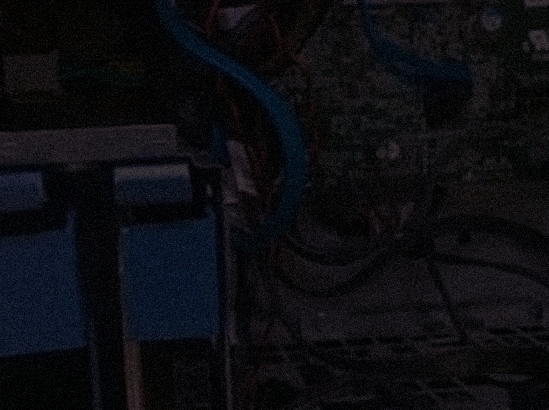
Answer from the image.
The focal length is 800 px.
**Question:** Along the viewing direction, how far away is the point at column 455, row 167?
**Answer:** 32.5 cm.

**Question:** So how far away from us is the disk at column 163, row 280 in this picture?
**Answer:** 17.1 cm.

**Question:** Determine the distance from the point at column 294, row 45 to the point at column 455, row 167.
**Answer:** 10.4 cm.

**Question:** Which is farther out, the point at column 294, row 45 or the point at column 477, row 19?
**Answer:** The point at column 477, row 19.

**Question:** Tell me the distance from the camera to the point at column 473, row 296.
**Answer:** 34.3 cm.

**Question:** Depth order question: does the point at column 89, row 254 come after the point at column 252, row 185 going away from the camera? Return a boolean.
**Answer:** False

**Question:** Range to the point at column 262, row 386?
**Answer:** 27.1 cm.

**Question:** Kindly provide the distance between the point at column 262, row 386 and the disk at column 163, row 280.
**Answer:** 11.1 cm.

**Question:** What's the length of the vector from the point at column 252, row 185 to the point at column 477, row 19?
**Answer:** 12.8 cm.

